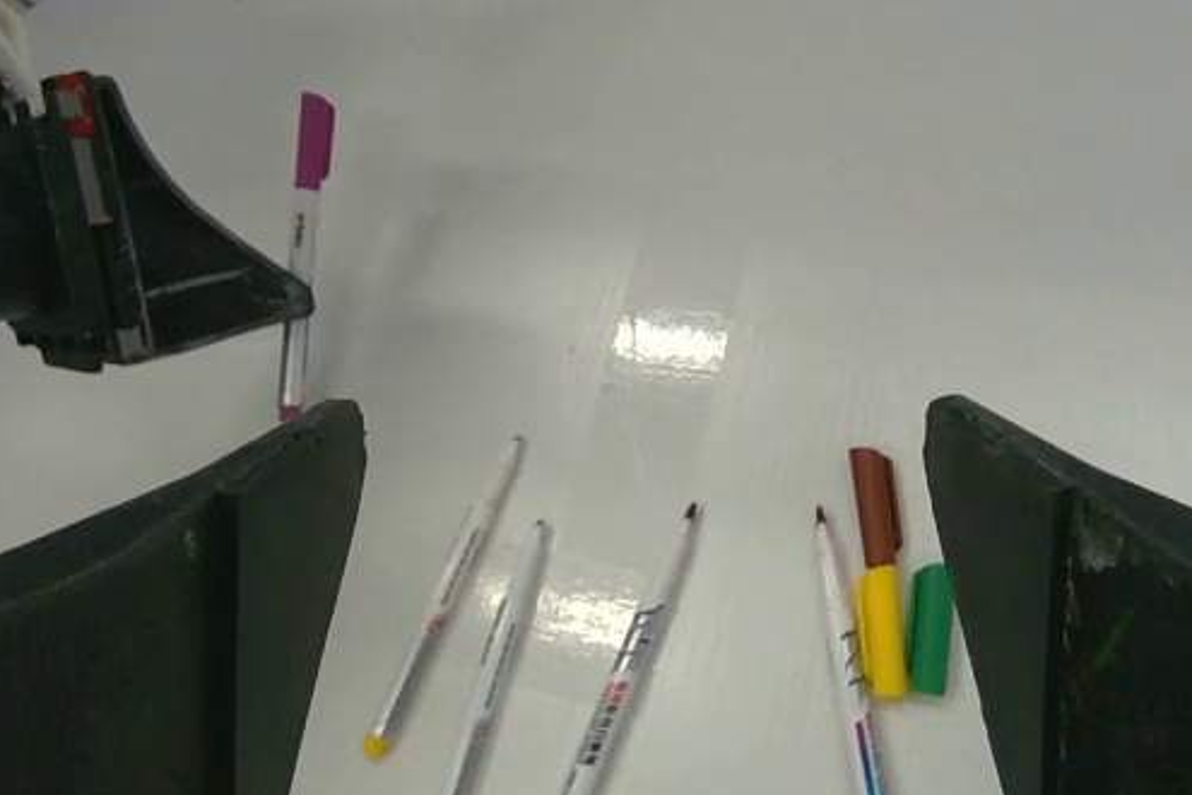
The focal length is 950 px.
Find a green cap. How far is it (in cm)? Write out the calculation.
Position in the image: (930, 637)
Edge pixels: (930, 564), (930, 695)
Size in the image = 695 - 564 = 131 px
Real size ~ 4.0 cm
Depth = focal length * real size / size in the image = 950 * 4.0 / 131 = 29.0 cm
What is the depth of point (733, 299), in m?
0.38
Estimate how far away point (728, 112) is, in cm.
42.1
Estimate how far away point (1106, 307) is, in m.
0.34
